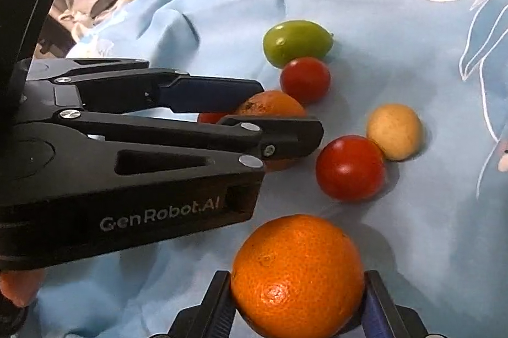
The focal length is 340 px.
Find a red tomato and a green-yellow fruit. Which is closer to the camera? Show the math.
Red tomato: pixel (349, 168), depth ≈ 13.4 cm
Green-yellow fruit: pixel (288, 41), depth ≈ 19.7 cm
Comparison: 13.4 < 19.7
Answer: red tomato
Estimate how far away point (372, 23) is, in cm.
21.2
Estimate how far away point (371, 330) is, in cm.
9.6
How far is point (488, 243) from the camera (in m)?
0.10
